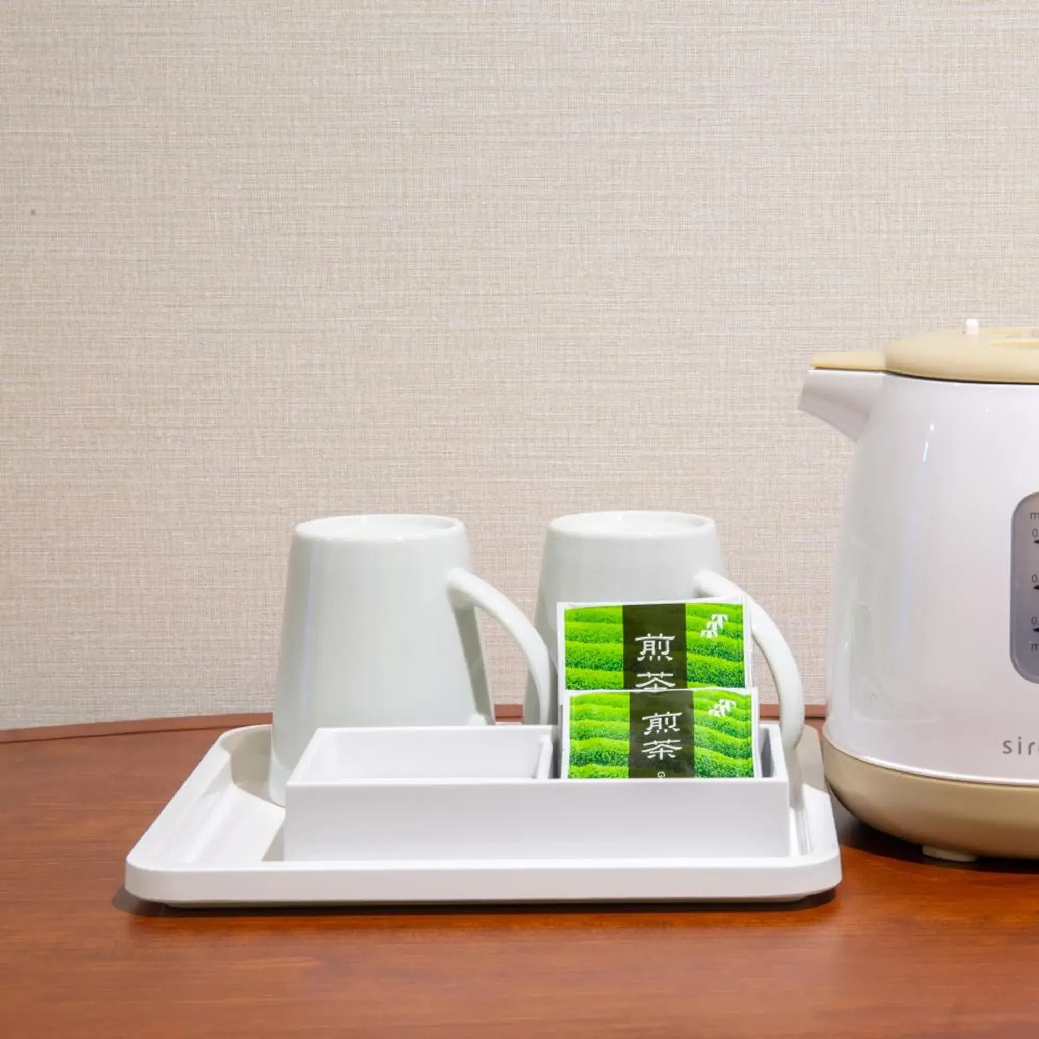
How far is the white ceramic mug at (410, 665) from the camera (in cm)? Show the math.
Edge pixels: (459, 521), (272, 800)
Actual span: about 10.7 cm
Span in pixels = sqrt((459 - 272)^2 + (800 - 521)^2) = 336 px
Focal length: about 3560 px
Distance = focal length * actual span / span in pixels = 3560 * 10.7 / 336 = 113.4 cm
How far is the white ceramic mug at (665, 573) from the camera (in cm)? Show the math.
Edge pixels: (540, 569), (800, 673)
Actual span: about 9.1 cm
Span in pixels = sqrt((800 - 540)^2 + (673 - 569)^2) = 280 px
Distance = focal length * actual span / span in pixels = 3560 * 9.1 / 280 = 115.7 cm
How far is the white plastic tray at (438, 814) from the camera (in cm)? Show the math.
Edge pixels: (132, 846), (839, 846)
Actual span: about 20.9 cm
Span in pixels = 839 - 132 = 707 px
Distance = focal length * actual span / span in pixels = 3560 * 20.9 / 707 = 105.2 cm
